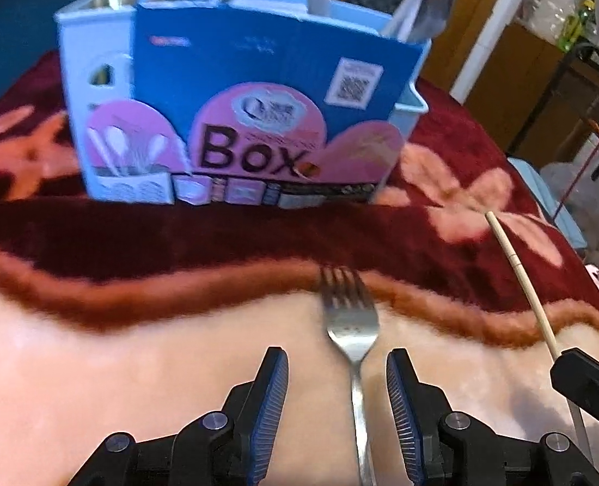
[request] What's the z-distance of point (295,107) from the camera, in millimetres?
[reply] I'd say 138 millimetres.
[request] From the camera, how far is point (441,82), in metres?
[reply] It's about 1.251 metres away.
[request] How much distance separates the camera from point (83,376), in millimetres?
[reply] Point (83,376) sits about 105 millimetres away.
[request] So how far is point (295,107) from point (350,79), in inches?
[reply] ~1.1 inches
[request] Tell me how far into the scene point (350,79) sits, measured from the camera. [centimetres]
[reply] Point (350,79) sits about 13.2 centimetres away.
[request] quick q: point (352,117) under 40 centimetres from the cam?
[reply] yep
